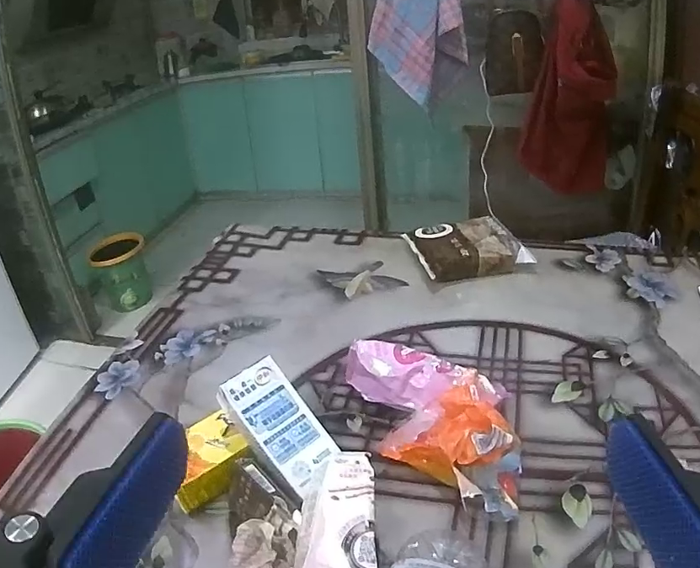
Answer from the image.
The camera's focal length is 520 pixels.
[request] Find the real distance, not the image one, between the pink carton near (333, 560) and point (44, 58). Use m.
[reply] Around 2.813 meters.
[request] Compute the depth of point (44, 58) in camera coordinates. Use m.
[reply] Roughly 2.176 meters from the viewpoint.
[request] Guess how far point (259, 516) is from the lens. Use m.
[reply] That's 0.358 meters.
